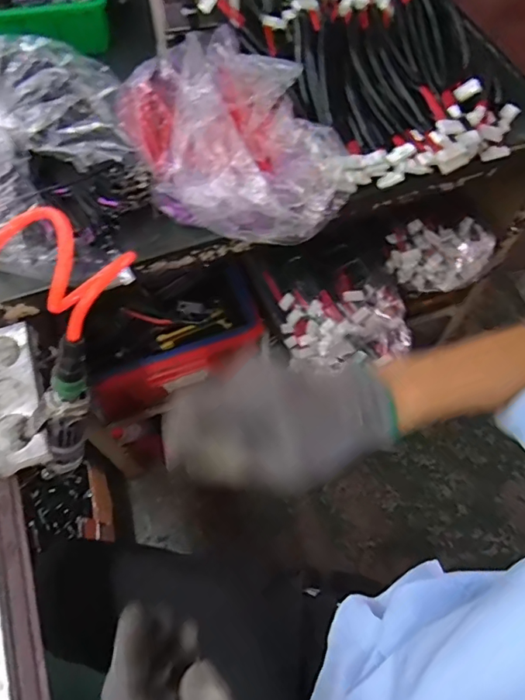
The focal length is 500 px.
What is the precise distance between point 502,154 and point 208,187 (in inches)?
14.13

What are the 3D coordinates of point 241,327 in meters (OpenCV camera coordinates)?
(-0.035, -0.038, 0.824)

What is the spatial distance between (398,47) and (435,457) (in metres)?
0.936

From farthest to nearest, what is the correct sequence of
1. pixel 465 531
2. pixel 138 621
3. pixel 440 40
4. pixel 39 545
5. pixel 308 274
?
pixel 465 531 → pixel 39 545 → pixel 308 274 → pixel 440 40 → pixel 138 621

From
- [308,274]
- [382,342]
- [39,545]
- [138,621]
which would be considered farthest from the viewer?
[39,545]

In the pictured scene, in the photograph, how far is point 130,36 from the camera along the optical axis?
2.475ft

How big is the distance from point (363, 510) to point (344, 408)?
3.017 feet

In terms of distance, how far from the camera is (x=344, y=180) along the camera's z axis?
0.567 meters

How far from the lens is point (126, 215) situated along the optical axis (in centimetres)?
55.0

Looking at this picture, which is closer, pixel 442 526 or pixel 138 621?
pixel 138 621

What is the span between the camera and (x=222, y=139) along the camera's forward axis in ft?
1.723

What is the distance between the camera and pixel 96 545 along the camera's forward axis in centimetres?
60.4

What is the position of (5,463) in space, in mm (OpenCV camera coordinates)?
(-238, 105, 461)

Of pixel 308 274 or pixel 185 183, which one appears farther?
pixel 308 274

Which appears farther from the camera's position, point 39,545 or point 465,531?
point 465,531

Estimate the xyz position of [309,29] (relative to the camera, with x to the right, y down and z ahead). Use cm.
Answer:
(5.8, -39.7, 60.4)

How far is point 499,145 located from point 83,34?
56.8 centimetres

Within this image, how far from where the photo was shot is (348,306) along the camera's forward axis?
76.8 cm

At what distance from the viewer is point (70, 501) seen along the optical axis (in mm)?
1022

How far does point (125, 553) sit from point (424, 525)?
0.782 meters

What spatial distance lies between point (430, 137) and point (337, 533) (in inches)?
33.86

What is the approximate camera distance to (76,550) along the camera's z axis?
60.6 centimetres

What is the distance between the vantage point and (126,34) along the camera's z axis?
754mm
